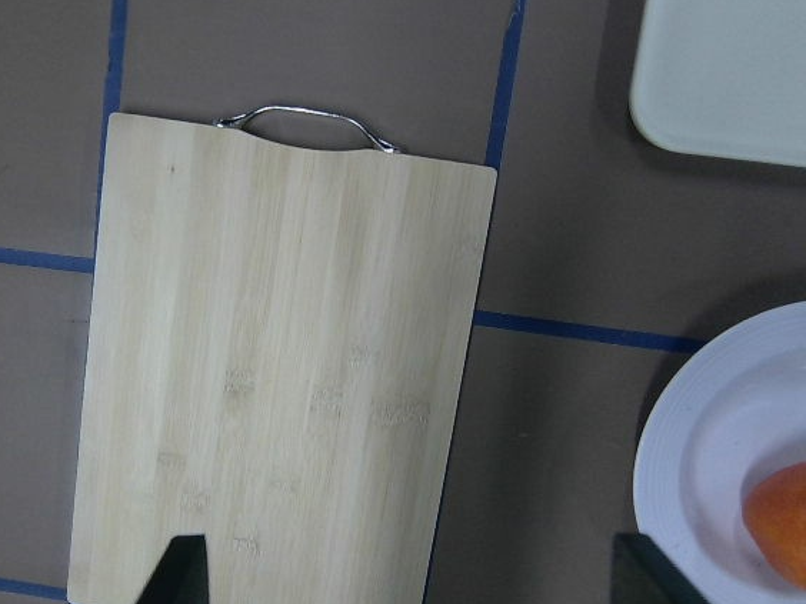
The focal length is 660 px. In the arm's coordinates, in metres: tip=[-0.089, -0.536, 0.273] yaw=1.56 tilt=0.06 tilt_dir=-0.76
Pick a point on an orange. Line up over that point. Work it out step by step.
Orange: at (775, 504)
Where the gripper would land: (389, 342)
Gap right in the image ≈ 0.241 m
Gap up in the image ≈ -0.100 m
Image right, in the arm's axes = (cos(yaw), sin(yaw)) = (cos(1.56), sin(1.56)) = (0.011, 1.000)
Image up, in the arm's axes = (-sin(yaw), cos(yaw)) = (-1.000, 0.011)
Move = gap right × image right + gap up × image up = 0.241 × (0.011, 1.000) + (-0.100) × (-1.000, 0.011) = (0.103, 0.240) m
Target = tip + move = (-0.089, -0.536) + (0.103, 0.240) = (0.014, -0.296) m
Length of the move = √(0.103² + 0.240²) = 0.261 m
Lined up before the move (within 0.02 m)? 0.261 ≥ 0.02, so no
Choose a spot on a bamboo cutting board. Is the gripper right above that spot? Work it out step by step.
Bamboo cutting board: at (283, 300)
Where the gripper would land: (389, 342)
Gap right in the image ≈ -0.066 m
Gap up in the image ≈ 0.027 m
Image right, in the arm's axes = (cos(yaw), sin(yaw)) = (cos(1.56), sin(1.56)) = (0.011, 1.000)
Image up, in the arm's axes = (-sin(yaw), cos(yaw)) = (-1.000, 0.011)
Move = gap right × image right + gap up × image up = -0.066 × (0.011, 1.000) + 0.027 × (-1.000, 0.011) = (-0.028, -0.066) m
Target = tip + move = (-0.089, -0.536) + (-0.028, -0.066) = (-0.117, -0.602) m
Length of the move = √((-0.028)² + (-0.066)²) = 0.072 m
Lined up (within 0.02 m)? 0.072 ≥ 0.02, so no
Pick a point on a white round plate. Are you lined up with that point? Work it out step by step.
White round plate: at (725, 426)
Where the gripper would land: (389, 342)
Gap right in the image ≈ 0.211 m
Gap up in the image ≈ -0.053 m
Image right, in the arm's axes = (cos(yaw), sin(yaw)) = (cos(1.56), sin(1.56)) = (0.011, 1.000)
Image up, in the arm's axes = (-sin(yaw), cos(yaw)) = (-1.000, 0.011)
Move = gap right × image right + gap up × image up = 0.211 × (0.011, 1.000) + (-0.053) × (-1.000, 0.011) = (0.055, 0.210) m
Target = tip + move = (-0.089, -0.536) + (0.055, 0.210) = (-0.034, -0.326) m
Length of the move = √(0.055² + 0.210²) = 0.217 m
Lined up (within 0.02 m)? 0.217 ≥ 0.02, so no
